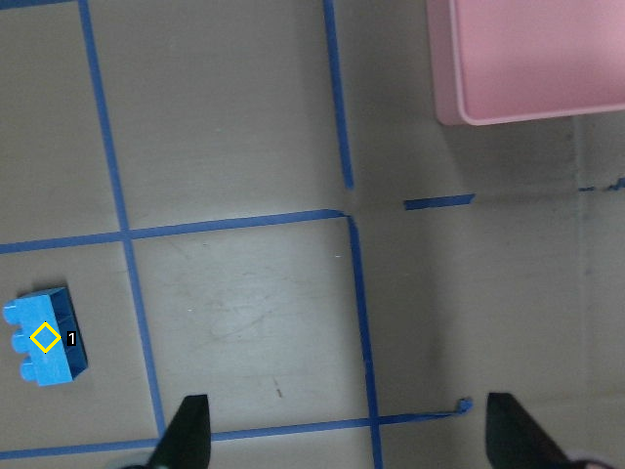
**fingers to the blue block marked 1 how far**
0.422 metres

